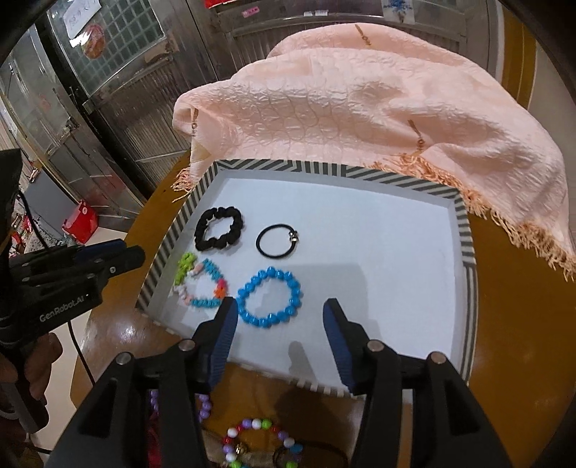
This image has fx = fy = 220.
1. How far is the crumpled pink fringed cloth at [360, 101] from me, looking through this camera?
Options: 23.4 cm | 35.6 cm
23.4 cm
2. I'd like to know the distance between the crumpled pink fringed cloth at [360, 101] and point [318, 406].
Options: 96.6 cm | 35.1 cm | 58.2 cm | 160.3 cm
35.1 cm
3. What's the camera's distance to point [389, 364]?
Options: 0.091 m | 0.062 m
0.062 m
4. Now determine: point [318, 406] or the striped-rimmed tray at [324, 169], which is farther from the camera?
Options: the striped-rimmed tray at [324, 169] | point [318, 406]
the striped-rimmed tray at [324, 169]
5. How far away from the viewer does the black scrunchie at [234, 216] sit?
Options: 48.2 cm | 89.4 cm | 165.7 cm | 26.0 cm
26.0 cm
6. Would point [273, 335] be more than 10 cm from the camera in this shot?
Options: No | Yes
Yes
